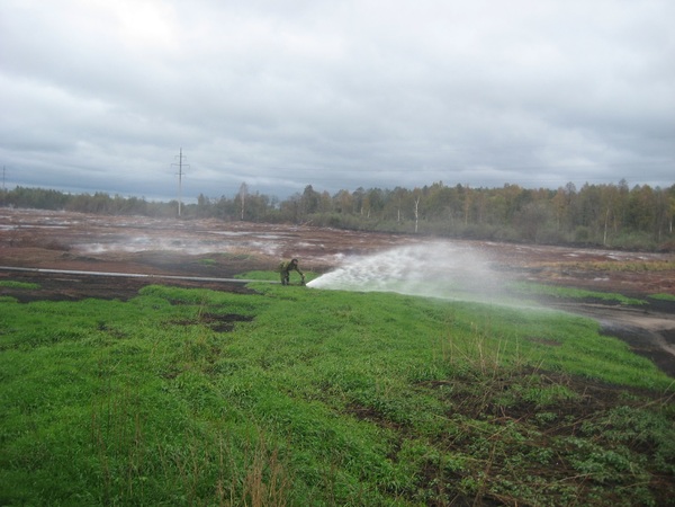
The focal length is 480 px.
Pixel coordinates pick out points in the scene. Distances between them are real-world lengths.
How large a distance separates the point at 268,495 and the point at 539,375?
26.9 feet

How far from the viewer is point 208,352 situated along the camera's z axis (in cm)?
1177

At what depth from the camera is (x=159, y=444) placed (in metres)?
6.65

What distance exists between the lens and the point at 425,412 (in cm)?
929

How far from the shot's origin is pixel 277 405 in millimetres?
8820

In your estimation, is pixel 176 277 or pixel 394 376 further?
pixel 176 277

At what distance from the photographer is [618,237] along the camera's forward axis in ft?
238

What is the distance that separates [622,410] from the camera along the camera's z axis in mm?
9758

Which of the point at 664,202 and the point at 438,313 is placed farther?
the point at 664,202

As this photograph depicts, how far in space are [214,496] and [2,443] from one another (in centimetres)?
315

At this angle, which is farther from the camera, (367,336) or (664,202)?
(664,202)

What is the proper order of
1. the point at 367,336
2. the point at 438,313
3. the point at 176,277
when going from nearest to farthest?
the point at 367,336
the point at 438,313
the point at 176,277

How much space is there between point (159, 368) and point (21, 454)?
3.71m

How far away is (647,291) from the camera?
30.5 meters

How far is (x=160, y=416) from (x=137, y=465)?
5.00 ft

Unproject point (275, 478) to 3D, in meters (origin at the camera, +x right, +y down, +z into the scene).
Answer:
(-0.73, 2.61, 5.61)

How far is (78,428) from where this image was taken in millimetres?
7273

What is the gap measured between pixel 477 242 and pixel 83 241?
1828 inches

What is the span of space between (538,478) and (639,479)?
160cm

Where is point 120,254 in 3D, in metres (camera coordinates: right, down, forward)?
(-16.00, 0.04, 35.62)

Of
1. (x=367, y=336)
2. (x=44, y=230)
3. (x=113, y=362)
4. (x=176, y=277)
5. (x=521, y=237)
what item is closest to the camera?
(x=113, y=362)

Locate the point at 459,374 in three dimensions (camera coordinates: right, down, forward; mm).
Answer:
(2936, 2909, 11602)

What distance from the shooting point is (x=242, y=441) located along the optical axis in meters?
7.55
